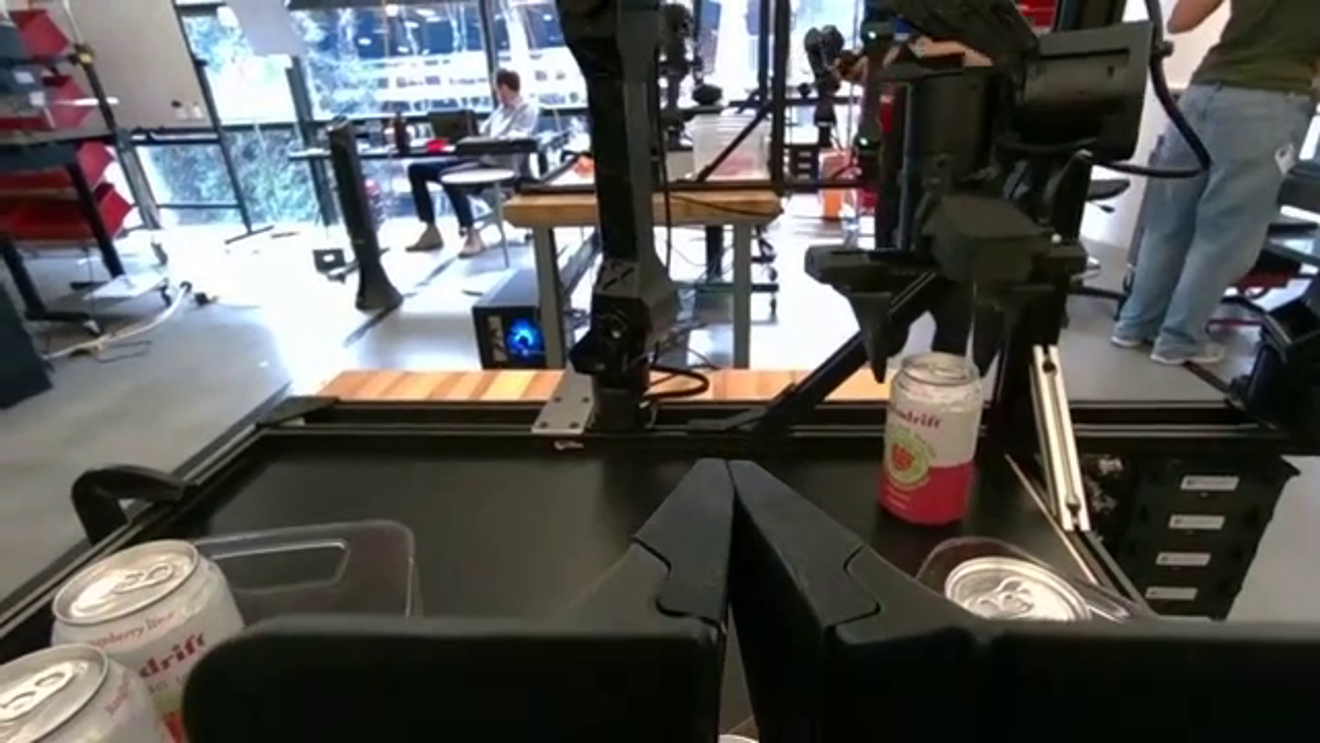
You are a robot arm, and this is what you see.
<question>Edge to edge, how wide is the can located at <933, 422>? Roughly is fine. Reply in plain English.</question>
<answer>The estimated width of the can located at <933, 422> is 63 mm.</answer>
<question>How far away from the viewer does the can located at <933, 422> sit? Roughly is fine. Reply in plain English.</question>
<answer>From the viewpoint of this photo, the can located at <933, 422> is 475 mm away.</answer>
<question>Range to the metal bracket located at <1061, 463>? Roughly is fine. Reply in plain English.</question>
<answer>The metal bracket located at <1061, 463> lies at roughly 541 mm from the camera.</answer>
